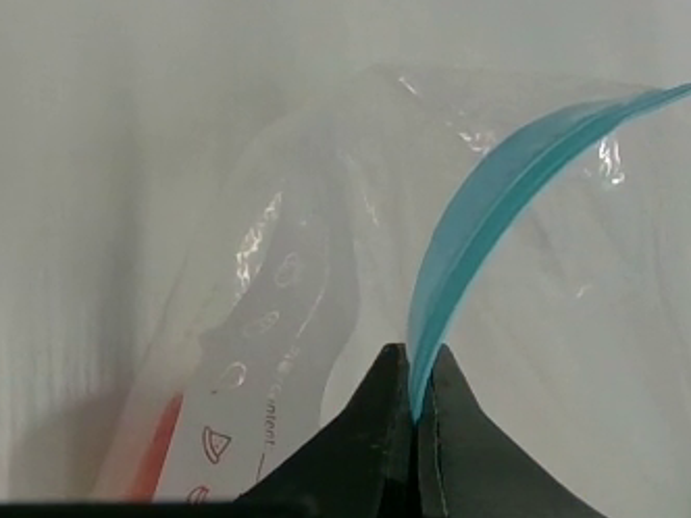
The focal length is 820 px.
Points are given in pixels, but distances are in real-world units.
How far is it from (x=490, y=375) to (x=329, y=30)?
6.31 inches

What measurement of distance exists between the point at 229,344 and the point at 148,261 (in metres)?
0.037

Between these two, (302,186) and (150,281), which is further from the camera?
(302,186)

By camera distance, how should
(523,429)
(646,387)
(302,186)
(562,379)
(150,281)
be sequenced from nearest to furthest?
(150,281), (302,186), (523,429), (562,379), (646,387)

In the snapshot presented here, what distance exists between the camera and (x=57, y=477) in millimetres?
231

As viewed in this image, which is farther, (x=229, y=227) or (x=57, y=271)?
(x=229, y=227)

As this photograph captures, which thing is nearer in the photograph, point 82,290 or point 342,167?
point 82,290

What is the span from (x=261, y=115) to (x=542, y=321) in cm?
17.5

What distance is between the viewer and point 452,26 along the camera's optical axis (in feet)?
1.201

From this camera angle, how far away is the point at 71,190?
0.245 meters

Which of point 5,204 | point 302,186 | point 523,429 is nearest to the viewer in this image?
point 5,204

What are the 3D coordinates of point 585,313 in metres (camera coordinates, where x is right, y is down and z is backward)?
(0.124, 0.028, -0.411)

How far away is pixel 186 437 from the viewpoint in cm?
24.9

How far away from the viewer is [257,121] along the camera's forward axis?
290mm

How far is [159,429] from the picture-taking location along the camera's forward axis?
25.0 cm

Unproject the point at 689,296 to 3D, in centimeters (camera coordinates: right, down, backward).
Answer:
(21.4, 2.3, -49.0)

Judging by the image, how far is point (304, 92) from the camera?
1.002 feet

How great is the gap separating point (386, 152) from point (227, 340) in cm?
10.6

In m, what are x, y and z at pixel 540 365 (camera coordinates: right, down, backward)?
(0.092, 0.050, -0.380)

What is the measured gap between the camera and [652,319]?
456 mm

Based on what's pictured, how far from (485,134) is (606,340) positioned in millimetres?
135

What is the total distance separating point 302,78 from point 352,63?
27 millimetres

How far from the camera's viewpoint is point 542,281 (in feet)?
1.277
